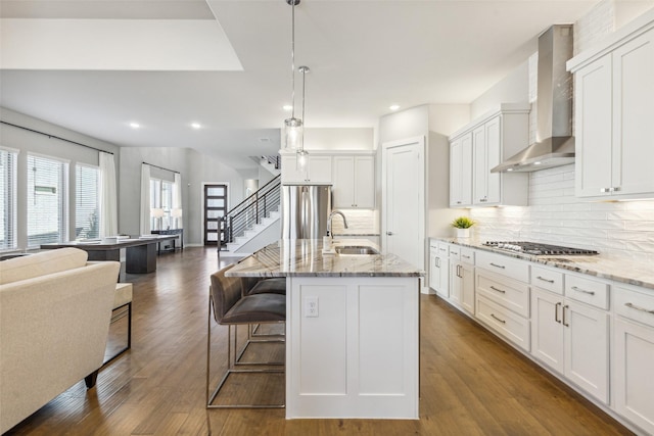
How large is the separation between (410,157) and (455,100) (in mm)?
1037

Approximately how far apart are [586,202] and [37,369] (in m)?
4.03

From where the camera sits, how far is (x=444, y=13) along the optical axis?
281cm

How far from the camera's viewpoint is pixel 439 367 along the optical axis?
8.67ft

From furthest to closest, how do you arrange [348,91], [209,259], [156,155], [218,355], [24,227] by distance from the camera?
[156,155] > [209,259] > [24,227] > [348,91] > [218,355]

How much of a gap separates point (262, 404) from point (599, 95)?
121 inches

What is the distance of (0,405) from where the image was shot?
1.60 meters

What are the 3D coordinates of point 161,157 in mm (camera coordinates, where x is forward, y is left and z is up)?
(10867, 5475, 2000)

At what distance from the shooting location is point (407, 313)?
1.93 metres

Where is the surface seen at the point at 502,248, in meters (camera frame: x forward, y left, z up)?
(3.06, -1.64, -0.29)

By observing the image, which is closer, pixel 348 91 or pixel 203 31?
pixel 203 31

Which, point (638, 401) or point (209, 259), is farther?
point (209, 259)

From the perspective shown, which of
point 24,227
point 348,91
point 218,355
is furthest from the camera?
point 24,227

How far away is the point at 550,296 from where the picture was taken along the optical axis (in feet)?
7.71

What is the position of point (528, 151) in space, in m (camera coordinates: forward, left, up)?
(2.99, -1.84, 0.61)

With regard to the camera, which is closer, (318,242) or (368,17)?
(368,17)

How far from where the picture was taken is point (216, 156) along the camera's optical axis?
10.2 metres

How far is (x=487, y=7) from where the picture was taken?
2723 mm

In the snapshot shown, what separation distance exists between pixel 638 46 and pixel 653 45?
4.1 inches

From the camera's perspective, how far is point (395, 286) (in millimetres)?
1930

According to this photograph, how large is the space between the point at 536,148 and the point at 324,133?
13.6 ft

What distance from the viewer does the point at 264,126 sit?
6492 mm

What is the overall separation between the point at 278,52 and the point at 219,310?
2.74 meters
